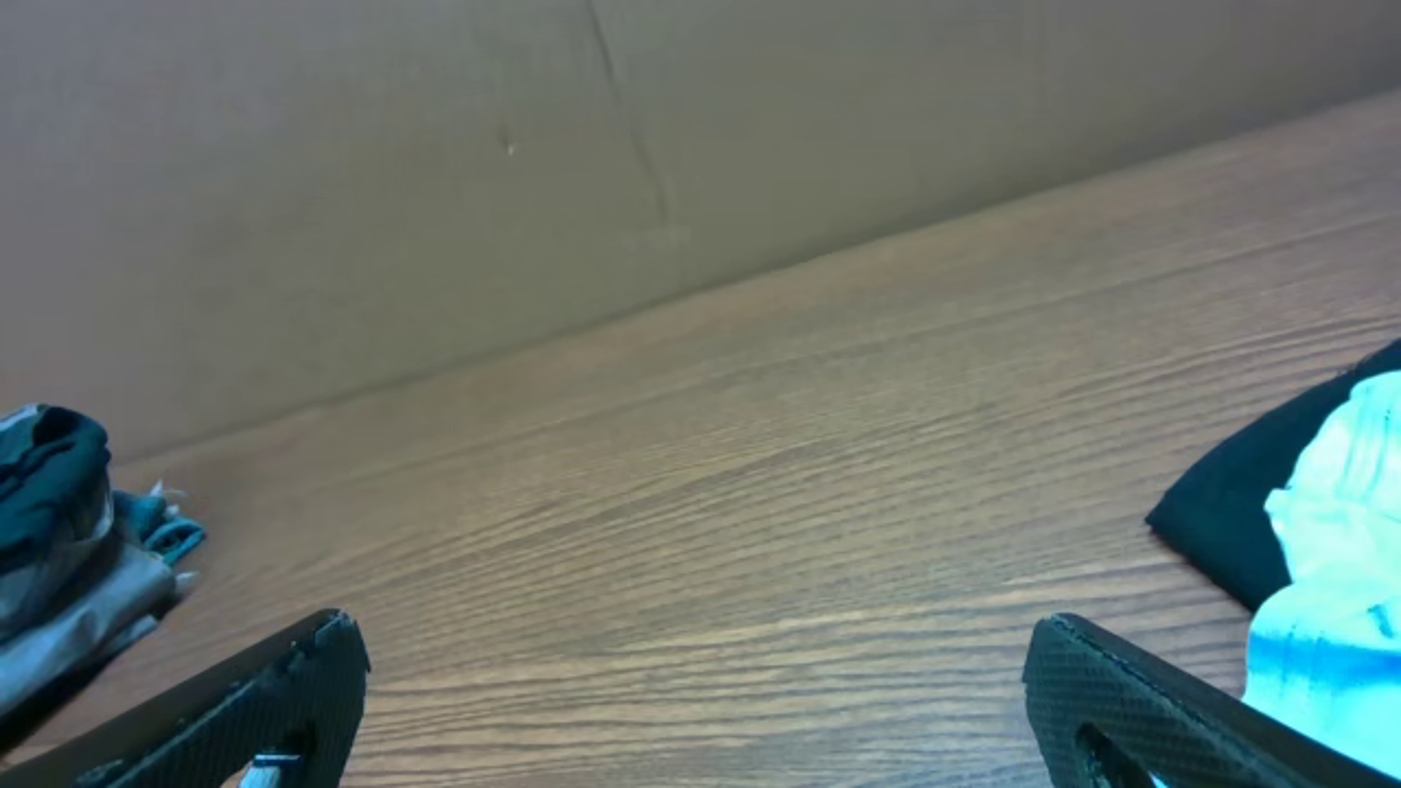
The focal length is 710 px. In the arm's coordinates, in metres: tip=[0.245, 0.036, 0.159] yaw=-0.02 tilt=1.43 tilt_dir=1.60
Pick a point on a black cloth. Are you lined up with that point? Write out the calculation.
Black cloth: at (1209, 517)
Where the gripper would land if lowered straight down: below the image
Gap right in the image ≈ 0.146 m
Gap up in the image ≈ 0.138 m
Image right, in the arm's axes = (cos(yaw), sin(yaw)) = (cos(-0.02), sin(-0.02)) = (1.000, -0.020)
Image up, in the arm's axes = (-sin(yaw), cos(yaw)) = (0.020, 1.000)
Move = gap right · image right + gap up · image up = 0.146 · (1.000, -0.020) + 0.138 · (0.020, 1.000) = (0.149, 0.135) m
Goal = tip + move = (0.245, 0.036) + (0.149, 0.135) = (0.394, 0.171) m
Length of the move = √(0.149² + 0.135²) = 0.201 m
Lined up (within 0.02 m)? 0.201 ≥ 0.02, so no
